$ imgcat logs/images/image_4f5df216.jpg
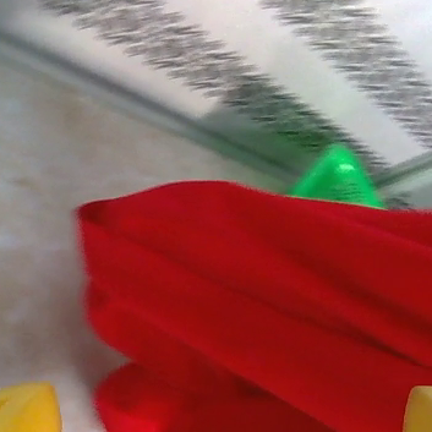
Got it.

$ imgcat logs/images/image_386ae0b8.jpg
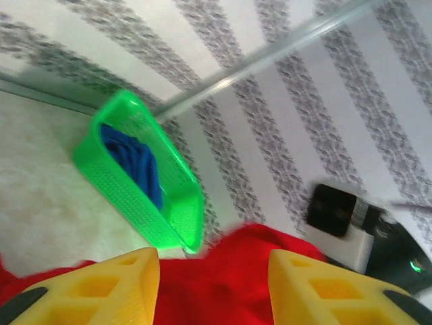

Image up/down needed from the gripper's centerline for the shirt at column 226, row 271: down
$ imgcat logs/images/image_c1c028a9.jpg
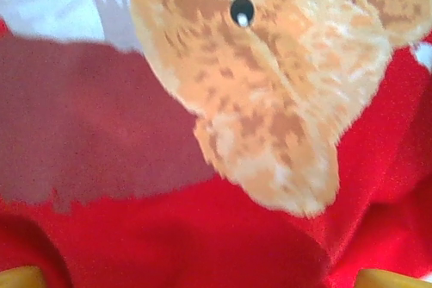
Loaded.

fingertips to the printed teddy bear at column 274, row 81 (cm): 6.6
